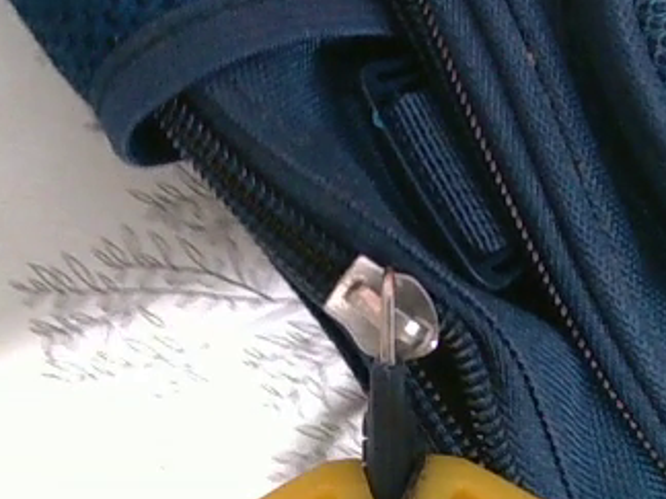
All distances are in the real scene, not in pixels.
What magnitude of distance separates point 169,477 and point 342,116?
0.282 feet

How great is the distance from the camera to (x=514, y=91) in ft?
0.344

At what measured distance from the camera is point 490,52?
105mm

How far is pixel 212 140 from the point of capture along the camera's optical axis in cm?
10.3

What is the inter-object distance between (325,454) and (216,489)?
0.072 ft

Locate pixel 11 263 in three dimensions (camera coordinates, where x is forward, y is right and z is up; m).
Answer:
(0.155, -0.061, -0.003)

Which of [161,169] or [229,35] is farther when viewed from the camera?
[161,169]

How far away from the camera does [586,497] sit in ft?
0.349

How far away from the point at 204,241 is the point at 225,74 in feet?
0.208

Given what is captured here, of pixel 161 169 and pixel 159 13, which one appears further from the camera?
pixel 161 169

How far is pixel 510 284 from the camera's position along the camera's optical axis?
10.9 cm

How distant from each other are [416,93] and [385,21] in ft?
0.035

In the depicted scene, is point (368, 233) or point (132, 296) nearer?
point (368, 233)

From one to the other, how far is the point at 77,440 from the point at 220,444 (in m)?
0.027

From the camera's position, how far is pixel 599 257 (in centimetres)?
10.6

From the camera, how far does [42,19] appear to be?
0.354 feet

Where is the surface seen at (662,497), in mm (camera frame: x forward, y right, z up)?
(111, 46, -35)

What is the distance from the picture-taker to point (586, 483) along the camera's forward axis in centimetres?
10.7

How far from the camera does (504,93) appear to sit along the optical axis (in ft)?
0.346

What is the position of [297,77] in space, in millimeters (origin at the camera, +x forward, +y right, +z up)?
(105, -5, 23)

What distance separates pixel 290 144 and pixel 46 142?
7.4 cm
